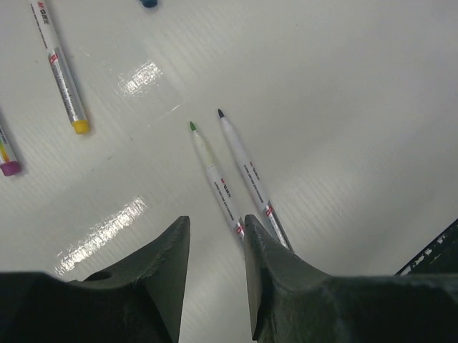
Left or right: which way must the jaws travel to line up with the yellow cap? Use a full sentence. Compared with the jaws, the yellow cap is off to the left.
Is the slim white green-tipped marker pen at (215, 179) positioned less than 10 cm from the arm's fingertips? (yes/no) yes
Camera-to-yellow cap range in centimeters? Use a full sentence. From where the picture was taken, the yellow cap is about 19.0 cm away.
